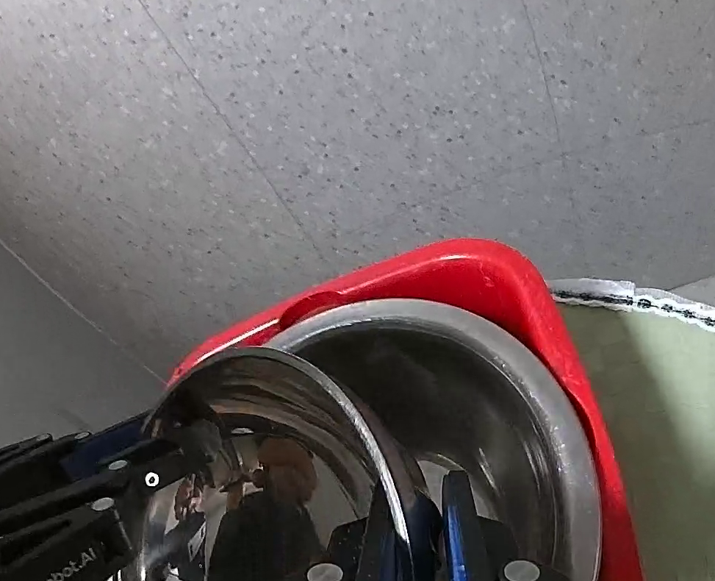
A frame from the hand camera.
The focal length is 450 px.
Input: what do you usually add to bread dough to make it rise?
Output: yeast
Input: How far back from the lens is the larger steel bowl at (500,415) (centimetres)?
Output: 14.8
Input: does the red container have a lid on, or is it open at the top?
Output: open at the top
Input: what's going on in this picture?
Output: a robot gripper is holding a shiny metal bowl by its rim over another metal bowl that sits in a red plastic container on a speckled gray floor.
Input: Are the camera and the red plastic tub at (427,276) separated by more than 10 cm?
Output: yes
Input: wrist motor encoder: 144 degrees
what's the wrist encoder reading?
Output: the wrist encoder reads 144 degrees.
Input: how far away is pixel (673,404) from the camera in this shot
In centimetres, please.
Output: 17.8
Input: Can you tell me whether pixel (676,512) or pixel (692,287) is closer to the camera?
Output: pixel (676,512)
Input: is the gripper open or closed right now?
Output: mostly closed, gripping a rim
